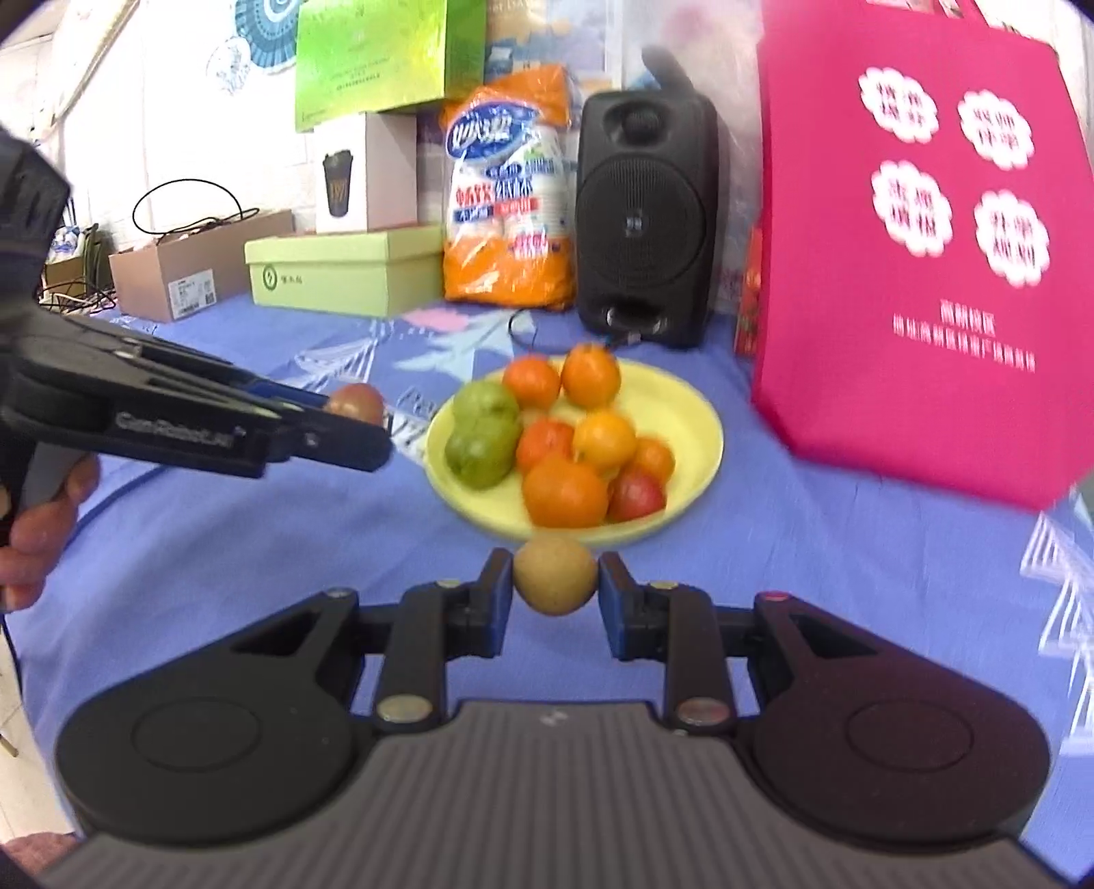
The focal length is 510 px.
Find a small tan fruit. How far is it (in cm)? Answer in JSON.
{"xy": [554, 573], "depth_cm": 12.7}
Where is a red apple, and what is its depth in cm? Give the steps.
Position in the image: (636, 496)
Opposite edges: (609, 500), (662, 487)
Size in pixels = √((662 - 609)² + (500 - 487)²) = 55 px
True size ≈ 2.8 cm
Distance from the camera = focal length · true size / size in pixels = 510 · 2.8 / 55 = 26.0 cm
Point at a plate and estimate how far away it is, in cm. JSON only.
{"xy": [677, 411], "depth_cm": 34.4}
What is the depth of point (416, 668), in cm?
6.6
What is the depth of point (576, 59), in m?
0.447
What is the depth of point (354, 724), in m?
0.052
